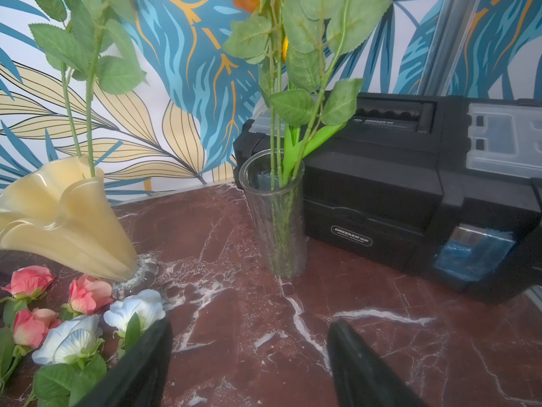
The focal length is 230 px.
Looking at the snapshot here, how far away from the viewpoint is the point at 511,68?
383 millimetres

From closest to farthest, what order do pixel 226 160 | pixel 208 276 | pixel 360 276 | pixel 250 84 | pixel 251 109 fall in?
pixel 360 276 < pixel 208 276 < pixel 250 84 < pixel 251 109 < pixel 226 160

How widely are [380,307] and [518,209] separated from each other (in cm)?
19.3

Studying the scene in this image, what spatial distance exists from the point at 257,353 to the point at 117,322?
0.219 m

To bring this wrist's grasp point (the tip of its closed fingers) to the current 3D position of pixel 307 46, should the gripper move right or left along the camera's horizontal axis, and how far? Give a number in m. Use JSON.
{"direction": "right", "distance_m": 0.042}

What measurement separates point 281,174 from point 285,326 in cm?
21.4

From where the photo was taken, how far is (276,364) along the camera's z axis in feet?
1.051

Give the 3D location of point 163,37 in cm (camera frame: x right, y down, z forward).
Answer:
(-19.6, -28.1, 39.2)

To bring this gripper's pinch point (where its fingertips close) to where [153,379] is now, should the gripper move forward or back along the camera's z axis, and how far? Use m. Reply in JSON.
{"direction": "back", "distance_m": 0.018}

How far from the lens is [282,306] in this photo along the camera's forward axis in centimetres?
36.8

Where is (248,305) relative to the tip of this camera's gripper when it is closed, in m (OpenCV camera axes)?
(-0.030, 0.106, 0.279)

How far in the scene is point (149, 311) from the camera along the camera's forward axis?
343 mm

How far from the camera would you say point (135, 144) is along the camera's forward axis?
20.20 inches

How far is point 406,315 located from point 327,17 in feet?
1.178

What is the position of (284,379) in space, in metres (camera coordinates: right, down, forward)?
(0.015, 0.217, 0.309)

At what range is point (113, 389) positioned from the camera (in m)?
0.057

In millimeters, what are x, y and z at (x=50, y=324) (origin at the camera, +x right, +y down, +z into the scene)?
(-388, 199, 364)

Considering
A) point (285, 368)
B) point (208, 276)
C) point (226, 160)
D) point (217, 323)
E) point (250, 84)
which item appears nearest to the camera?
point (285, 368)

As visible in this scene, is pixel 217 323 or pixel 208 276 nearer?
pixel 217 323

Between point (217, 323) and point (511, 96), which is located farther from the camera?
point (511, 96)

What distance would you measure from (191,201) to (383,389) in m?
0.541

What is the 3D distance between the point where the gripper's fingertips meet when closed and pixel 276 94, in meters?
0.190

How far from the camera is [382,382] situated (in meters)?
0.067

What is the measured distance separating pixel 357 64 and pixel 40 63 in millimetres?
614

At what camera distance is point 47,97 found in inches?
16.40

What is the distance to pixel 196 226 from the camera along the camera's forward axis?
0.497m
